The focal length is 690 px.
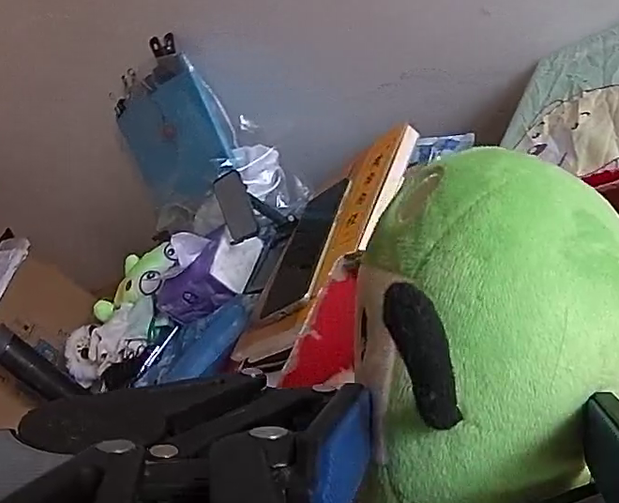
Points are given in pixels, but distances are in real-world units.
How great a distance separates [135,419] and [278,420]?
0.132ft

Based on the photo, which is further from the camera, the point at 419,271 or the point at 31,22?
the point at 31,22

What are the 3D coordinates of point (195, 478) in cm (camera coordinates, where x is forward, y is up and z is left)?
(9.6, -3.2, 1.7)

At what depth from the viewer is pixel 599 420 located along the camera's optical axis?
0.117 metres

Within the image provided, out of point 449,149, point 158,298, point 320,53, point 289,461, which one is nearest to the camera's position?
point 289,461

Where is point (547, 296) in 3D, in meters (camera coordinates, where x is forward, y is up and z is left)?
(0.129, -0.009, -0.045)

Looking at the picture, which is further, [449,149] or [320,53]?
[320,53]

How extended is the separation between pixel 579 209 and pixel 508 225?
0.018 metres

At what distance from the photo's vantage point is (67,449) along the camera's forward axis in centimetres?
16.6

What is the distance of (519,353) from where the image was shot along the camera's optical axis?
0.127 m

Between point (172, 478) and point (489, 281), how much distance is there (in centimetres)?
7.0

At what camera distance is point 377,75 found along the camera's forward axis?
833 mm

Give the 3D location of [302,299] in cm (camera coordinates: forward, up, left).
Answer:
(63.7, -4.3, 0.7)

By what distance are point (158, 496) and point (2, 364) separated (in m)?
1.083

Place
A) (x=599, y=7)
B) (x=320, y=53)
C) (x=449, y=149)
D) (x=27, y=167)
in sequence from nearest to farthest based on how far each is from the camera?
(x=599, y=7), (x=449, y=149), (x=320, y=53), (x=27, y=167)

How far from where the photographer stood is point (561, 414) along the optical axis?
126 mm

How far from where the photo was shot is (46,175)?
1.468 metres

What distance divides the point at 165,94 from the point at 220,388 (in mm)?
840

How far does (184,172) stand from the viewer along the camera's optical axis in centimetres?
101.5

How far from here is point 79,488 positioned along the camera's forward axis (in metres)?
0.086

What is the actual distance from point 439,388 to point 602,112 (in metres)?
0.493

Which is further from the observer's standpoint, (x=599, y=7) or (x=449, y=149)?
(x=449, y=149)

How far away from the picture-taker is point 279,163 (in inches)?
38.02
